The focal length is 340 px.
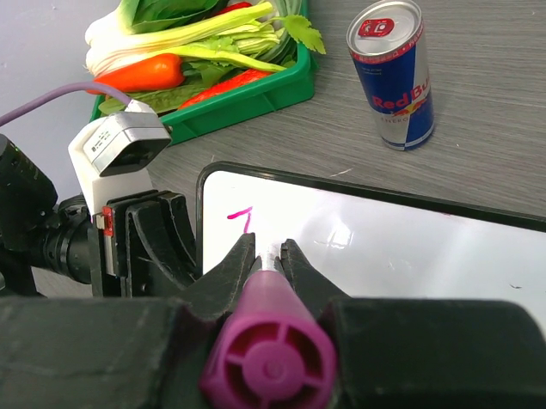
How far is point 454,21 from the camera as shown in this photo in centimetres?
35.5

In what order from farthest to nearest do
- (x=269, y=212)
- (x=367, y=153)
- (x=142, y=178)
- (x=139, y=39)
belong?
(x=139, y=39) → (x=367, y=153) → (x=142, y=178) → (x=269, y=212)

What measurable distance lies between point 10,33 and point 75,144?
1.346 feet

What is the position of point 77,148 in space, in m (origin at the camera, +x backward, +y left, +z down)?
(-0.218, 0.127, -0.037)

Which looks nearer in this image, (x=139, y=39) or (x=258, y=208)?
(x=258, y=208)

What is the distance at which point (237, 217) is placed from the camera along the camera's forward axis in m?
0.212

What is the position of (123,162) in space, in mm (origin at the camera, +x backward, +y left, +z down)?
(-226, 101, -28)

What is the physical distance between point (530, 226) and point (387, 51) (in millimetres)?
141

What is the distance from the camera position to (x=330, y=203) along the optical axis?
7.05 inches

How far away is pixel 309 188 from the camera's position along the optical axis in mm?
183

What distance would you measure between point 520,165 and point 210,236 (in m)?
0.261

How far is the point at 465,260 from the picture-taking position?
15.3 cm

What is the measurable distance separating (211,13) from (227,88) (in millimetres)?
96

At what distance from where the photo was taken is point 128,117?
216mm

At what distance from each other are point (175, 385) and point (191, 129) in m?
0.442

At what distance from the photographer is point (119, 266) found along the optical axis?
0.227 meters

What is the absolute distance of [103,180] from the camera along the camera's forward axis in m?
0.225

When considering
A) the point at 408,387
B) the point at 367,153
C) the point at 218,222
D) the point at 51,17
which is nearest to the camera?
the point at 408,387

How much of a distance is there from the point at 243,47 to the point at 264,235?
0.289 metres

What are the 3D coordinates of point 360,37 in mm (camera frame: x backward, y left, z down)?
(-235, -62, -118)

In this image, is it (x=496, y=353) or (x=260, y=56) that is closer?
(x=496, y=353)

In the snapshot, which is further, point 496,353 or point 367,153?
point 367,153

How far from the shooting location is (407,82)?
0.797 ft
